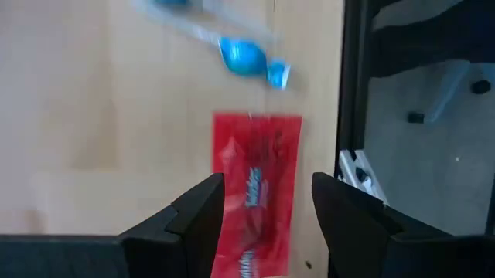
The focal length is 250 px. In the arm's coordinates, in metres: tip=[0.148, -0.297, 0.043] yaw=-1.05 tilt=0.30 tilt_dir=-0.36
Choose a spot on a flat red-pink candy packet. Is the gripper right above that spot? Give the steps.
Flat red-pink candy packet: pixel (255, 194)
Where the gripper would land: (245, 158)
Gap right in the image ≈ 0.007 m
Gap up in the image ≈ -0.026 m
Image right, in the arm's axes = (cos(yaw), sin(yaw)) = (cos(-1.05), sin(-1.05)) = (0.498, -0.867)
Image up, in the arm's axes = (-sin(yaw), cos(yaw)) = (0.867, 0.498)
Move = gap right × image right + gap up × image up = 0.007 × (0.498, -0.867) + (-0.026) × (0.867, 0.498) = (-0.019, -0.019) m
Target = tip + move = (0.148, -0.297) + (-0.019, -0.019) = (0.129, -0.316) m
Length of the move = √((-0.019)² + (-0.019)²) = 0.027 m
Lined up (within 0.02 m)? 0.027 ≥ 0.02, so no
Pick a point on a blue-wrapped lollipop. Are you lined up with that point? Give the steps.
Blue-wrapped lollipop: pixel (251, 57)
Where the gripper would land: (245, 158)
Gap right in the image ≈ 0.001 m
Gap up in the image ≈ 0.060 m
Image right, in the arm's axes = (cos(yaw), sin(yaw)) = (cos(-1.05), sin(-1.05)) = (0.498, -0.867)
Image up, in the arm's axes = (-sin(yaw), cos(yaw)) = (0.867, 0.498)
Move = gap right × image right + gap up × image up = 0.001 × (0.498, -0.867) + 0.060 × (0.867, 0.498) = (0.053, 0.029) m
Target = tip + move = (0.148, -0.297) + (0.053, 0.029) = (0.201, -0.268) m
Length of the move = √(0.053² + 0.029²) = 0.060 m
Lined up (within 0.02 m)? 0.060 ≥ 0.02, so no
